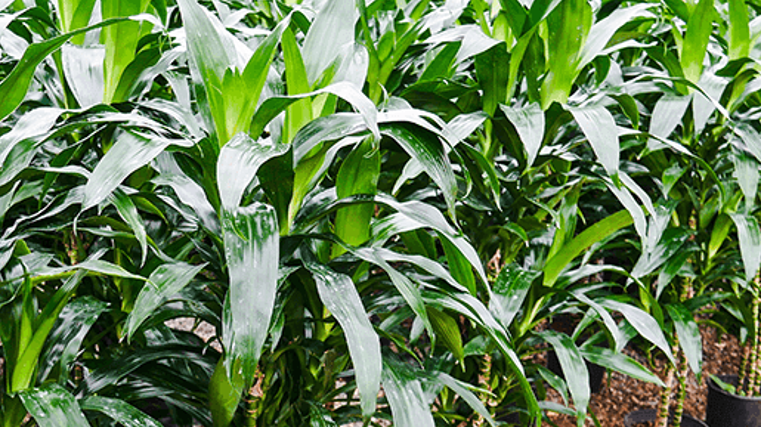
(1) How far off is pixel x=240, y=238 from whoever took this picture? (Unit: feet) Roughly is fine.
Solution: 6 ft.
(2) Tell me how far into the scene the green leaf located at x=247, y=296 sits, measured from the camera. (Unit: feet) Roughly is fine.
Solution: 6 ft.
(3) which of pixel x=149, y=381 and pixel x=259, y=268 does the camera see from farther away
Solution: Pixel x=149, y=381.
